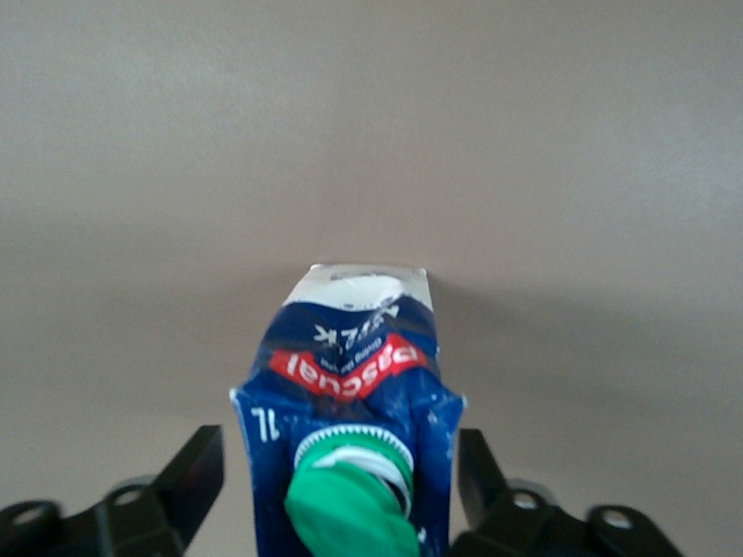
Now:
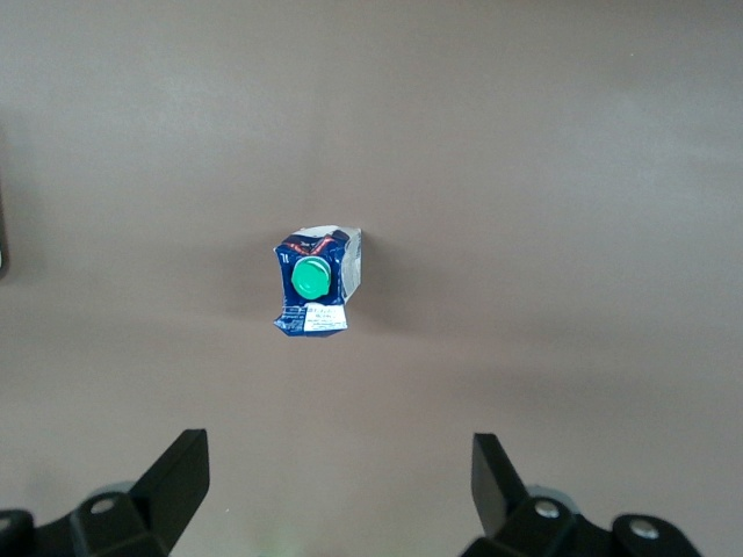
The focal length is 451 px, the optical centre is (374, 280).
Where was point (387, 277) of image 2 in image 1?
[467, 361]
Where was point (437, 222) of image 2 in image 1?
[570, 263]
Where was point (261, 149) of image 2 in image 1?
[241, 110]
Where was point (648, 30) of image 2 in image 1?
out of view
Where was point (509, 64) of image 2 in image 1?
out of view
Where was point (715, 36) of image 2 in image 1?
out of view
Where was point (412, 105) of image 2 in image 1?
[544, 31]
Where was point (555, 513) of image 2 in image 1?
on the gripper
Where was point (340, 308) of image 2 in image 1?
out of view
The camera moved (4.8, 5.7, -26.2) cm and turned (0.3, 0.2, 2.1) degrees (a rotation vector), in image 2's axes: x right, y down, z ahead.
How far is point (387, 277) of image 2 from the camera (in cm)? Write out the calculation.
Match in image 1: (467, 361)
Lens distortion: small
With the camera's turn undone = (467, 361) rotated by (-0.3, -0.2, -2.1) degrees = (468, 360)
Disparity in y = 360 - 277 = 83 px
Pixels from centre = 360 - 280 = 80 px
Depth = (focal length * move down - pixels from centre * move ahead) / disparity = (451 * 5.7 - 80 * (-26.2)) / 83 = (2570.7 - (-2096)) / 83 = 4666.7 / 83 = 56.2 cm
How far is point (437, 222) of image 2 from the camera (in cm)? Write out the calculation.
Match in image 1: (570, 263)
Lens distortion: small
With the camera's turn undone = (570, 263) rotated by (-0.3, -0.2, -2.1) degrees = (567, 258)
Disparity in x = 567 - 437 = 130 px
Pixels from centre = 567 - 374 = 193 px
Depth = (focal length * move right - pixels from centre * move ahead) / disparity = (451 * 4.8 - 193 * (-26.2)) / 130 = (2164.8 - (-5056.6)) / 130 = 7221.4 / 130 = 55.5 cm
